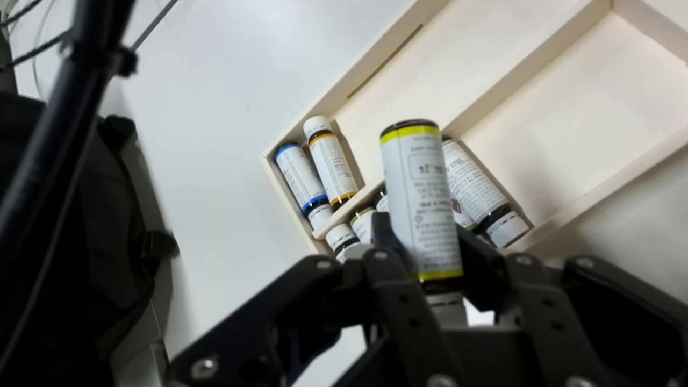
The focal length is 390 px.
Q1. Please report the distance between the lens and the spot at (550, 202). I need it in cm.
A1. 24.7 centimeters

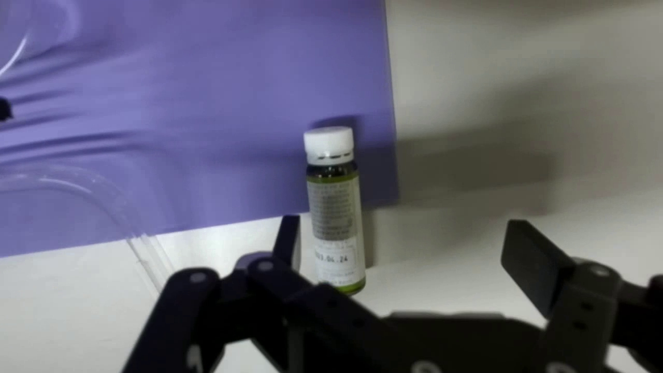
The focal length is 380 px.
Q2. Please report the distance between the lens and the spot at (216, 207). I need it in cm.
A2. 18.4 centimeters

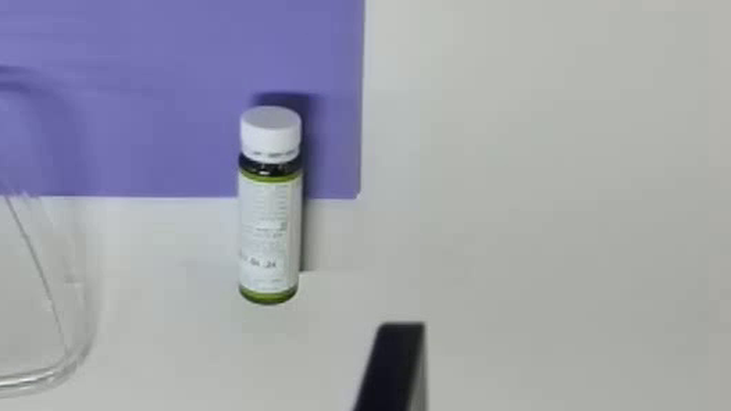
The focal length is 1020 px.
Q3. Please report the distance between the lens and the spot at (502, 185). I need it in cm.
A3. 42.4 centimeters

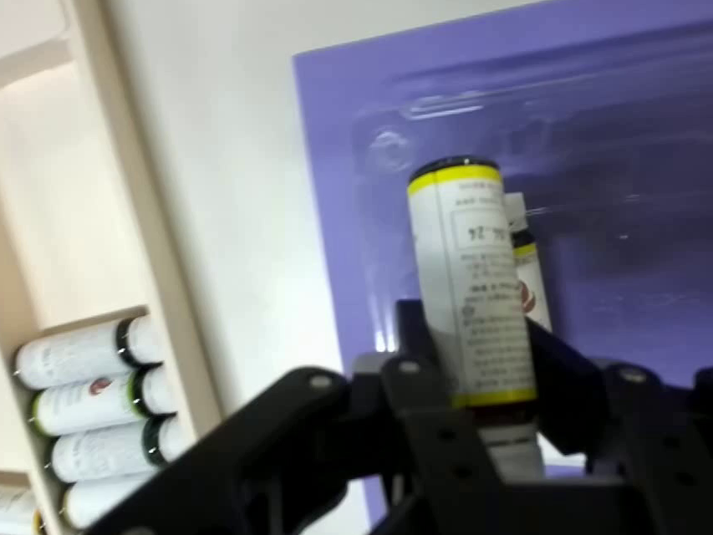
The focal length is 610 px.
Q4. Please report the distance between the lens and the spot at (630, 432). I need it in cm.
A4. 9.8 centimeters

